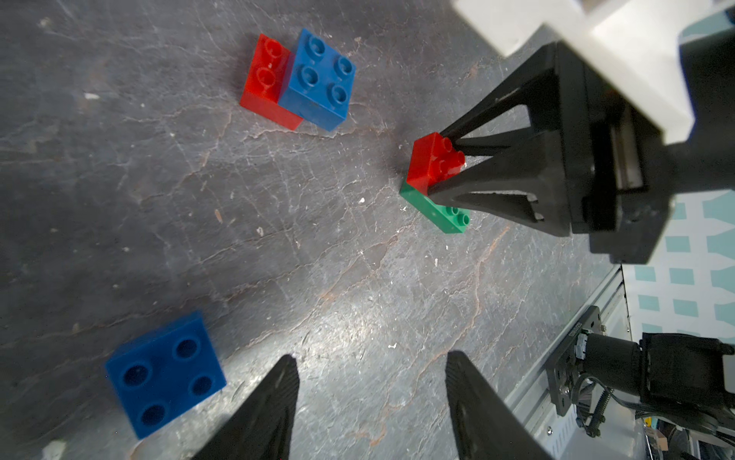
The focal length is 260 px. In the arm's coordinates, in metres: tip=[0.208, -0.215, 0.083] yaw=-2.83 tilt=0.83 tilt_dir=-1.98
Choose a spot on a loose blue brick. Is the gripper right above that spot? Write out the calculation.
Loose blue brick: pixel (165, 374)
Going straight down, the gripper lands at: (299, 327)
Error right in the picture ≈ -0.062 m
Error up in the picture ≈ -0.003 m
Picture right, in the arm's axes = (cos(yaw), sin(yaw)) = (cos(-2.83), sin(-2.83)) = (-0.952, -0.307)
Picture up, in the arm's axes = (-sin(yaw), cos(yaw)) = (0.307, -0.952)
Move = error right × picture right + error up × picture up = -0.062 × (-0.952, -0.307) + (-0.003) × (0.307, -0.952) = (0.058, 0.022) m
New position = tip + move = (0.208, -0.215) + (0.058, 0.022) = (0.266, -0.193) m
Distance to move = √(0.058² + 0.022²) = 0.062 m
Lined up (within 0.02 m)? 0.062 ≥ 0.02, so no
